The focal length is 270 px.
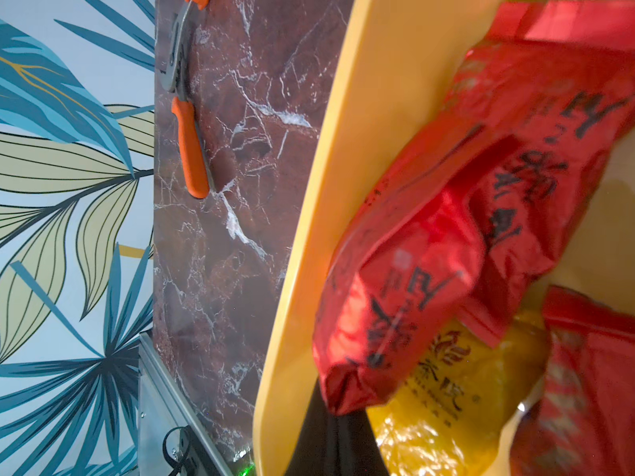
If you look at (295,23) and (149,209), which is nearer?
(295,23)

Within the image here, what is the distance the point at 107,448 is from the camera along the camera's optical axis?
1.717 feet

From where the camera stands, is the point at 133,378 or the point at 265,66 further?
the point at 133,378

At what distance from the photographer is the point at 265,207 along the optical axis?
8.69 inches

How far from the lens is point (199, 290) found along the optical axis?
32.2 centimetres

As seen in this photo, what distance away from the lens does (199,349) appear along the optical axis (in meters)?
0.333

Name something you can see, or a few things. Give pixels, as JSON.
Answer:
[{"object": "red tea bags", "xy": [474, 231]}]

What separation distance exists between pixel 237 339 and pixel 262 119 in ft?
0.628

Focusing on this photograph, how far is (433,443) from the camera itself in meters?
0.095

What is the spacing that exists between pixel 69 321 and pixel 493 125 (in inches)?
22.68

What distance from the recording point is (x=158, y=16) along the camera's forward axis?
1.131ft

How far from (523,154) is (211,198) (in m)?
0.271

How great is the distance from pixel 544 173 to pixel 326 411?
0.284ft

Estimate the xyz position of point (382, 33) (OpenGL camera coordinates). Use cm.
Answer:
(1.9, 5.5, -7.5)

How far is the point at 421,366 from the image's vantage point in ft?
0.332

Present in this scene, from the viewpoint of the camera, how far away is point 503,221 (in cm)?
7.7

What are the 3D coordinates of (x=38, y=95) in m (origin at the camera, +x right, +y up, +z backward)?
(-0.344, 0.165, -0.350)

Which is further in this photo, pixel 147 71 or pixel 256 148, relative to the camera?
pixel 147 71
